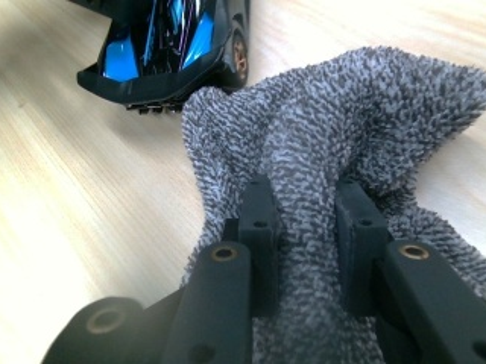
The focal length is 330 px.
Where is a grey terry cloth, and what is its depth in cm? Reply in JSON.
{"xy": [354, 117], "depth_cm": 9.0}
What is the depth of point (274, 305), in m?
0.070
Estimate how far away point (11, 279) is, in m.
0.156
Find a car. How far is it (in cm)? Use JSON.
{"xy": [175, 46], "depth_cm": 14.3}
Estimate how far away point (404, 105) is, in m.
0.090
